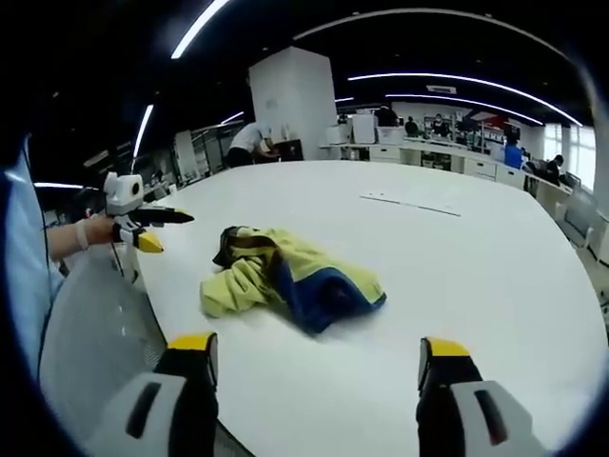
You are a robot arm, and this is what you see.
**Question:** Can you tell me whether the white column at pixel [295, 106] or the garment at pixel [285, 277] is closer to the camera?
**Answer:** The garment.

**Question:** What's the z-distance of point [352, 94] from the camera, in cm?
**Answer:** 449.1 centimeters.

**Question:** How much farther into the scene does point [171, 268] lie than point [354, 341], in cm?
**Answer:** 17.3 centimeters.

